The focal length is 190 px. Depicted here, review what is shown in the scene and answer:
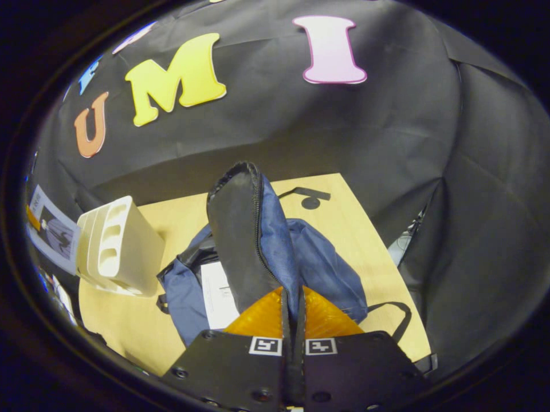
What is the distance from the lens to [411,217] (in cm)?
72.2

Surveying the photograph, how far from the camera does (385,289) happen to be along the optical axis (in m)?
0.299

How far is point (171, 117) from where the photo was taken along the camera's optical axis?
476 mm

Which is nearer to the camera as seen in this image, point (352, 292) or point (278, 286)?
point (278, 286)

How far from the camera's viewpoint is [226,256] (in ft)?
0.590

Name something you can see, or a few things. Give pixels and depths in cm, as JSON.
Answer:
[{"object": "schoolbag", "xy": [324, 268], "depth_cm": 31.6}, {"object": "wooden bench", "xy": [353, 229], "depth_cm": 45.2}]

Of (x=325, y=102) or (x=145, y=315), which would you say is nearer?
(x=145, y=315)

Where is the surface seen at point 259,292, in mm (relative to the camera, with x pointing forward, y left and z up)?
(139, 14, -79)

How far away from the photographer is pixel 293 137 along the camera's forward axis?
20.77 inches

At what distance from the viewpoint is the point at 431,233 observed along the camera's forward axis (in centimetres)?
65.1

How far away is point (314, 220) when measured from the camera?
498 mm

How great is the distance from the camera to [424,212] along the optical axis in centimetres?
70.4

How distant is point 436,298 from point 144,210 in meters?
1.455

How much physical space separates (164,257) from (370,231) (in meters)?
0.588

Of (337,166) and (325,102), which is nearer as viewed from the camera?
(325,102)

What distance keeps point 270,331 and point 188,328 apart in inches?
13.36

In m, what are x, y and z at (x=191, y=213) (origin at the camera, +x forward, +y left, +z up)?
(0.609, 0.291, -0.022)

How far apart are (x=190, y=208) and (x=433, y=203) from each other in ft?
3.235
